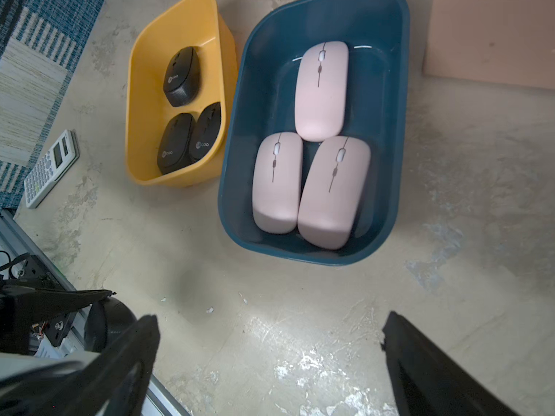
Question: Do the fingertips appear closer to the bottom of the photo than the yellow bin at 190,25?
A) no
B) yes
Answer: B

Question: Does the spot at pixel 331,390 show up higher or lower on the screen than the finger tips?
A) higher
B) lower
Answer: B

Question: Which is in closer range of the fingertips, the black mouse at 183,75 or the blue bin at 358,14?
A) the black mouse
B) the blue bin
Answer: B

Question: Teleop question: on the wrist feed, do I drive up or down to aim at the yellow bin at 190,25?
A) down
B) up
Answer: B

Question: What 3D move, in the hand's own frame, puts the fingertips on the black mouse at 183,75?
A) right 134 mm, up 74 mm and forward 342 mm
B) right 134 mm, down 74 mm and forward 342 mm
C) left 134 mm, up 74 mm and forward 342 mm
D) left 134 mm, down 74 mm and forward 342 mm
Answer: C

